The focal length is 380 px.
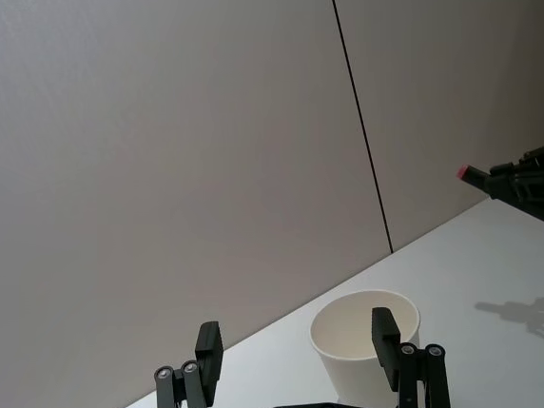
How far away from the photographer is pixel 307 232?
1.827ft

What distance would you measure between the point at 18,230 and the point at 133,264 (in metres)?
0.124

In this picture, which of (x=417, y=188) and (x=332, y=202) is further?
(x=417, y=188)

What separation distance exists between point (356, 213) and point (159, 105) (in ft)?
1.088

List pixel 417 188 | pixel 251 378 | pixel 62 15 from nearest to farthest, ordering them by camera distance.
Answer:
pixel 62 15 → pixel 251 378 → pixel 417 188

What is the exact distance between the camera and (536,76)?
71.7 centimetres

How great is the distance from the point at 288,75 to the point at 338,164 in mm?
149

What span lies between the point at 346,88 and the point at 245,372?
41.3 centimetres

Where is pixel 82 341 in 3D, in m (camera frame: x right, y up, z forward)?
(-0.221, -0.161, 0.439)

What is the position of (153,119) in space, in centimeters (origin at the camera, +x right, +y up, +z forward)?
(-13.8, 9.9, 44.1)

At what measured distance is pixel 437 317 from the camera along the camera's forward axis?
451mm

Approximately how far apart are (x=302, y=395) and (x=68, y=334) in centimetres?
27.4

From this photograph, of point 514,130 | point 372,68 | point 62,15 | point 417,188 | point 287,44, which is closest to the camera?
point 62,15

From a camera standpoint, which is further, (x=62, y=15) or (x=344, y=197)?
(x=344, y=197)

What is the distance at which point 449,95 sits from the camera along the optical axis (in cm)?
63.3

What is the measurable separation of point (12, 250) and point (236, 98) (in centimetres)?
30.4

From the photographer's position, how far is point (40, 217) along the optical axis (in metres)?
0.404

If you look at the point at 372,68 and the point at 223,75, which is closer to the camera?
the point at 223,75

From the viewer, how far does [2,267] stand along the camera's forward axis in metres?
0.394

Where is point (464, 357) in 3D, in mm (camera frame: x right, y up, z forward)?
(201, -160, 382)

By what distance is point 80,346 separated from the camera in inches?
17.28

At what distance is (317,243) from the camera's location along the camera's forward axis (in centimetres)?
56.7

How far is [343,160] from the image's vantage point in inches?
22.29
